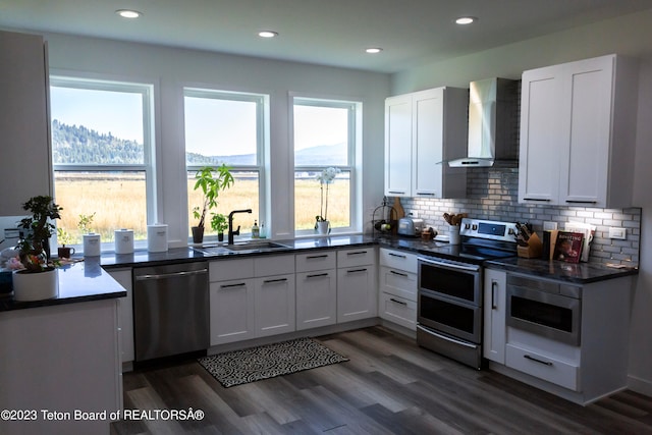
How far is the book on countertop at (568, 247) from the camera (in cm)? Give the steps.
Edges: (572, 231), (567, 262)
True span ~ 23.7 cm
Apparent span = sqrt((572 - 567)**2 + (262 - 231)**2) = 31 px
Focal length ~ 520 px
Depth = focal length * true span / apparent span = 520 * 23.7 / 31 = 397.5 cm
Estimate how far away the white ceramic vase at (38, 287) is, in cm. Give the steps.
Edges: (13, 285), (58, 285)
True span ~ 22.1 cm
Apparent span = 58 - 13 = 45 px
Depth = focal length * true span / apparent span = 520 * 22.1 / 45 = 255.4 cm
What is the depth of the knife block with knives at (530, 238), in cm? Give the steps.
Edges: (528, 224), (528, 258)
True span ~ 27.0 cm
Apparent span = 258 - 224 = 34 px
Depth = focal length * true span / apparent span = 520 * 27.0 / 34 = 412.9 cm
